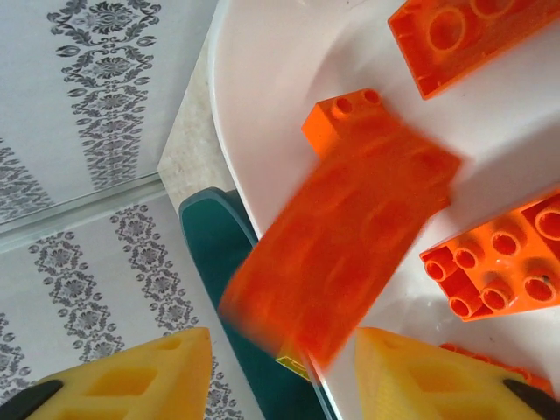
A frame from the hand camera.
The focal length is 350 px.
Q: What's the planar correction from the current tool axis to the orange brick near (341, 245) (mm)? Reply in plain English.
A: 21 millimeters to the right and 11 millimeters up in the gripper's frame.
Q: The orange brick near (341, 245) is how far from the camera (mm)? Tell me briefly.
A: Close to 119 millimeters.
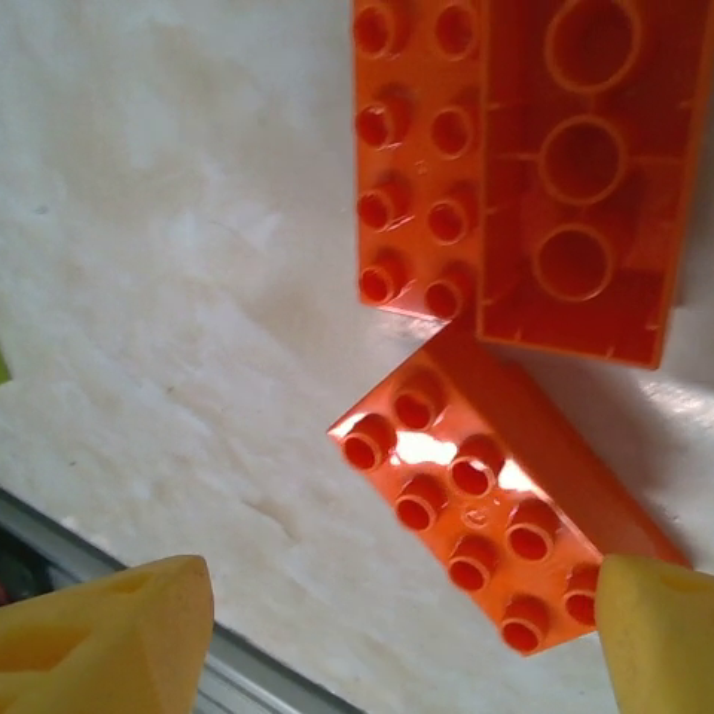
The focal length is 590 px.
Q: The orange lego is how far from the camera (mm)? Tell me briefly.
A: Close to 112 millimeters.
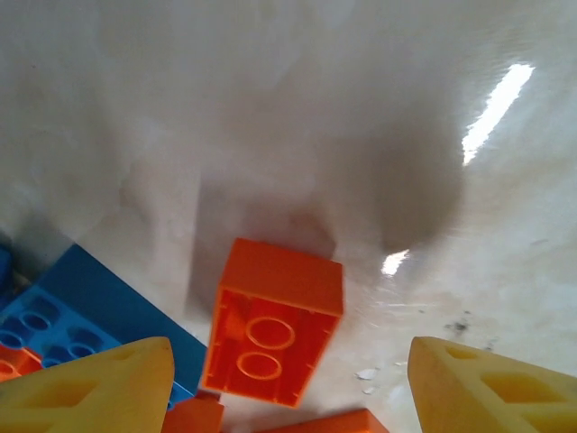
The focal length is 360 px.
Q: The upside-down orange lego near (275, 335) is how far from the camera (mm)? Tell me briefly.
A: Close to 98 millimeters.
